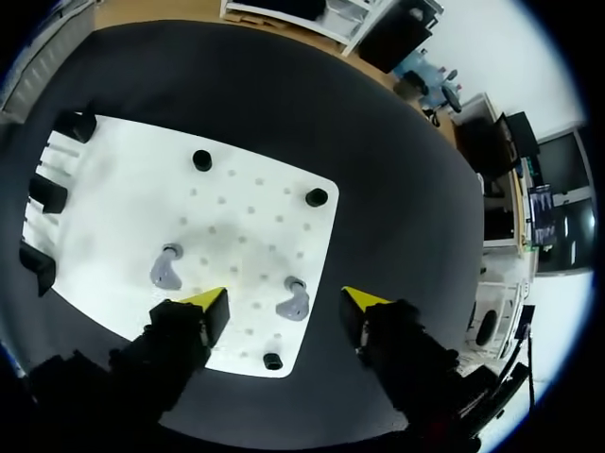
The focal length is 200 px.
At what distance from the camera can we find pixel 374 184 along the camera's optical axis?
6.73 inches

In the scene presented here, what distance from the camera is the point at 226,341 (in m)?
0.11

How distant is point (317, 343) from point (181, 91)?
24.0cm

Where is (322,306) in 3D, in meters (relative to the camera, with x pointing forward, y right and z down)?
(0.142, 0.024, 0.066)

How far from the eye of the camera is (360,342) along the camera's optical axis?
0.08 metres

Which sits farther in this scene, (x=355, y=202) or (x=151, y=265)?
(x=355, y=202)

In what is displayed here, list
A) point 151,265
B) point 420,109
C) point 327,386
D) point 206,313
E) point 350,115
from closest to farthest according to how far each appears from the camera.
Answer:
point 206,313 < point 151,265 < point 327,386 < point 350,115 < point 420,109

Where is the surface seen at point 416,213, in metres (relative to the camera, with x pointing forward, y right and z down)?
(0.187, 0.136, -0.007)

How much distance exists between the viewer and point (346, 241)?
0.15 metres

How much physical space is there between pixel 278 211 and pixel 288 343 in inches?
3.79

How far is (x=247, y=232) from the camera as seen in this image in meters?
0.13

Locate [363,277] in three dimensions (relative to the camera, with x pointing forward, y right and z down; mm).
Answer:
(156, 61, 49)

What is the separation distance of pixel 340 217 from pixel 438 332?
0.24 m

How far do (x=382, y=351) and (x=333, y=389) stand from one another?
13.4cm

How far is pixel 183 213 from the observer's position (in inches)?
4.54

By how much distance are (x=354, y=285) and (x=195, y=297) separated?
0.12 metres

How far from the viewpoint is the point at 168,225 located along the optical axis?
0.11 meters

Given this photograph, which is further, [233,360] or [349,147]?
[349,147]

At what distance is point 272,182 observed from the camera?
0.446ft

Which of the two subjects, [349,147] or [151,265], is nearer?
[151,265]

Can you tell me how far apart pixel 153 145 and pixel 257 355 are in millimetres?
168

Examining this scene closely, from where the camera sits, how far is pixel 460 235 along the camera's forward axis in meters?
0.22

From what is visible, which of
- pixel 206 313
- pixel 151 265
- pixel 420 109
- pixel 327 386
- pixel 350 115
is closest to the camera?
pixel 206 313
